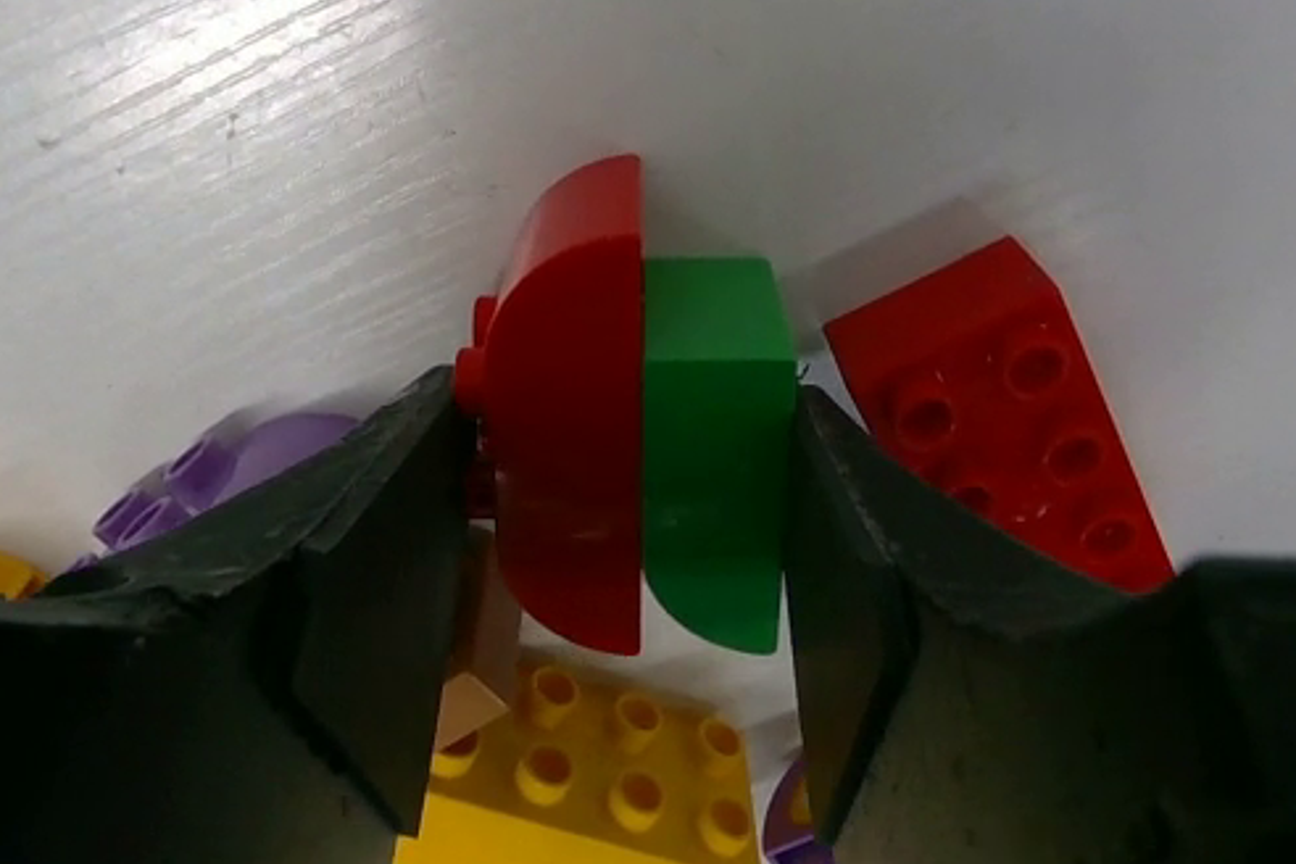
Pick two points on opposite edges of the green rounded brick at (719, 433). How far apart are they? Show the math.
Physical size ≈ 5.5 cm
Endpoints: (715, 643), (723, 256)
Size in pixels = √((723 - 715)² + (643 - 256)²) = 387 px
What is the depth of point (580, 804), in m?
0.164
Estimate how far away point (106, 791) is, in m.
0.057
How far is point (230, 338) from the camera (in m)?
0.158
